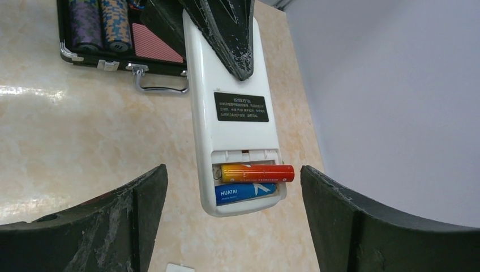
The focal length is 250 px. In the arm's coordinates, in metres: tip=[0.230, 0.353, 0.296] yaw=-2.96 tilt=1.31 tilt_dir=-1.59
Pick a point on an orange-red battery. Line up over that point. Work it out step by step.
Orange-red battery: pixel (237, 173)
Going straight down, the gripper lands at: (233, 171)
Offset right in the picture ≈ -0.008 m
Offset up in the picture ≈ -0.005 m
Picture right, in the arm's axes = (cos(yaw), sin(yaw)) = (cos(-2.96), sin(-2.96)) = (-0.984, -0.181)
Picture up, in the arm's axes = (-sin(yaw), cos(yaw)) = (0.181, -0.984)
Move = offset right · picture right + offset up · picture up = -0.008 · (-0.984, -0.181) + (-0.005) · (0.181, -0.984) = (0.007, 0.006) m
Goal = tip + move = (0.230, 0.353) + (0.007, 0.006) = (0.237, 0.359) m
Length of the move = √(0.007² + 0.006²) = 0.009 m
Already lined up (within 0.02 m)? 0.009 < 0.02, so yes
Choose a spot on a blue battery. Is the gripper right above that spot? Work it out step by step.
Blue battery: pixel (235, 192)
Going straight down, the gripper lands at: (233, 171)
Offset right in the picture ≈ -0.007 m
Offset up in the picture ≈ -0.014 m
Picture right, in the arm's axes = (cos(yaw), sin(yaw)) = (cos(-2.96), sin(-2.96)) = (-0.984, -0.181)
Picture up, in the arm's axes = (-sin(yaw), cos(yaw)) = (0.181, -0.984)
Move = offset right · picture right + offset up · picture up = -0.007 · (-0.984, -0.181) + (-0.014) · (0.181, -0.984) = (0.004, 0.015) m
Goal = tip + move = (0.230, 0.353) + (0.004, 0.015) = (0.234, 0.368) m
Length of the move = √(0.004² + 0.015²) = 0.016 m
Lined up (within 0.02 m)? 0.016 < 0.02, so yes
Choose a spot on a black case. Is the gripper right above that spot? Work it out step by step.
Black case: pixel (105, 60)
Going straight down, the gripper lands at: (233, 171)
Offset right in the picture ≈ -0.063 m
Offset up in the picture ≈ 0.206 m
Picture right, in the arm's axes = (cos(yaw), sin(yaw)) = (cos(-2.96), sin(-2.96)) = (-0.984, -0.181)
Picture up, in the arm's axes = (-sin(yaw), cos(yaw)) = (0.181, -0.984)
Move = offset right · picture right + offset up · picture up = -0.063 · (-0.984, -0.181) + 0.206 · (0.181, -0.984) = (0.099, -0.191) m
Goal = tip + move = (0.230, 0.353) + (0.099, -0.191) = (0.329, 0.162) m
Length of the move = √(0.099² + (-0.191)²) = 0.215 m
Lined up (within 0.02 m)? 0.215 ≥ 0.02, so no
